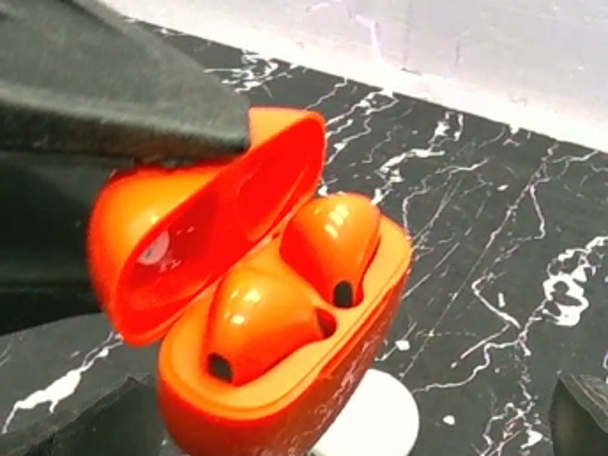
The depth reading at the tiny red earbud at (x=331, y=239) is 10 centimetres.
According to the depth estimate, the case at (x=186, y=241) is 9 centimetres from the camera.
